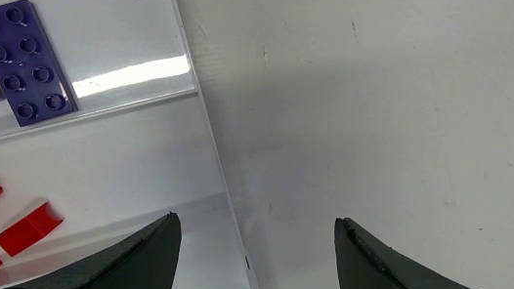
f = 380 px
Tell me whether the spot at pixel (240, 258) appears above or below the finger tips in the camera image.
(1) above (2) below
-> 2
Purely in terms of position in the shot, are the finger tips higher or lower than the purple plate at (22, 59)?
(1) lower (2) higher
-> 1
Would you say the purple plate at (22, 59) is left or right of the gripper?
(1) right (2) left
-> 2
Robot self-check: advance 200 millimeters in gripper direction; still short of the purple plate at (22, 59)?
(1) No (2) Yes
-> 1
